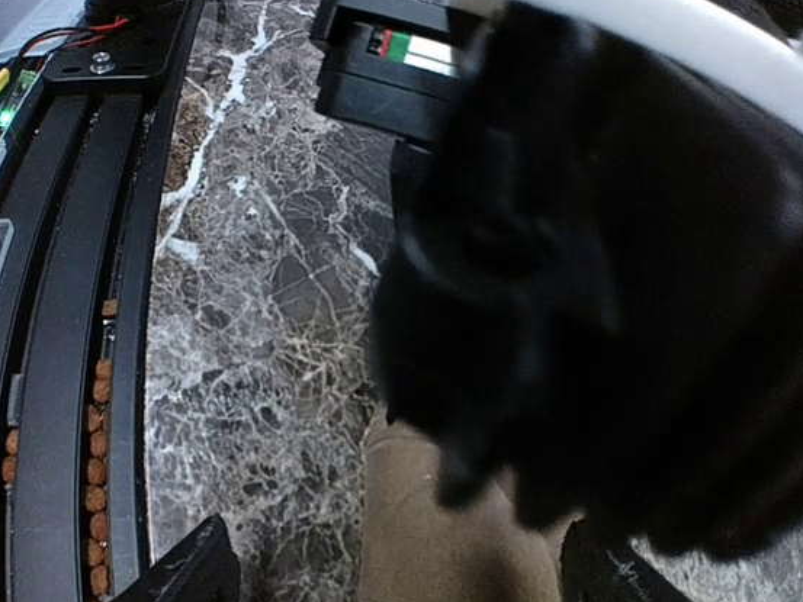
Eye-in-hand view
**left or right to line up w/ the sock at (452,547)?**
right

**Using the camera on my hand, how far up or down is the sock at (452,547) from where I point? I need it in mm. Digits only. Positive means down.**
12

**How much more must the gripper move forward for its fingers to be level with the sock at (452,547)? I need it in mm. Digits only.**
8

